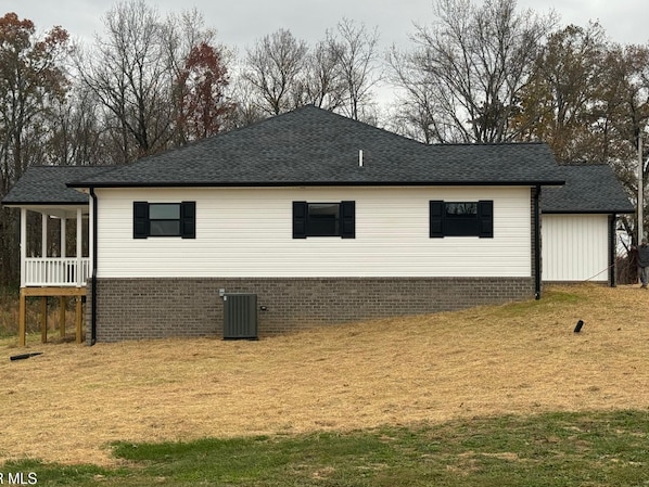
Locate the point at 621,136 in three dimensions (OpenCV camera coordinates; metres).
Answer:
(15.70, -5.68, 48.00)

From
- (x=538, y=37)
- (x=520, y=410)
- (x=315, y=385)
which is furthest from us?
(x=538, y=37)

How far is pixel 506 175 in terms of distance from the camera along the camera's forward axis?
23.3 meters

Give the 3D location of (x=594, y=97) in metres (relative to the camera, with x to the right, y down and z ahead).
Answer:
(14.17, -7.70, 47.68)

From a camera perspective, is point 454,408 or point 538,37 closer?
point 454,408

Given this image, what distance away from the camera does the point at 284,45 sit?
171 ft

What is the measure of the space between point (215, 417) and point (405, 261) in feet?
35.5

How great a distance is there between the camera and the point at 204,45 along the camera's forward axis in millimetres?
50355

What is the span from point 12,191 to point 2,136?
79.6 ft

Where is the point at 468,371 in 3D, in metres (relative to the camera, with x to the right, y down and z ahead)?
(2.63, 2.34, 16.58)

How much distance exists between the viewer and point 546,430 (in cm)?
1110

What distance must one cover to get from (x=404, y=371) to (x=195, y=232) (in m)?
8.39

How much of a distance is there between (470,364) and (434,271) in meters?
6.34

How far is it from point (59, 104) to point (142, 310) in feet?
98.2

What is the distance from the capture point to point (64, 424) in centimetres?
1307

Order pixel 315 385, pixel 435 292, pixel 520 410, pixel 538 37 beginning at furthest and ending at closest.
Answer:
pixel 538 37 → pixel 435 292 → pixel 315 385 → pixel 520 410

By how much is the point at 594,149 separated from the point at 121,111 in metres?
24.9

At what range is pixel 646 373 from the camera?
49.1ft

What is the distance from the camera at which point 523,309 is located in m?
22.0

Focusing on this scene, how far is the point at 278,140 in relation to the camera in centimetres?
2633

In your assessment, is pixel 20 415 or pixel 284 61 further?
pixel 284 61

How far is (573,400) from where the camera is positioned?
1312 cm

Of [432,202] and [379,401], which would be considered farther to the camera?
[432,202]
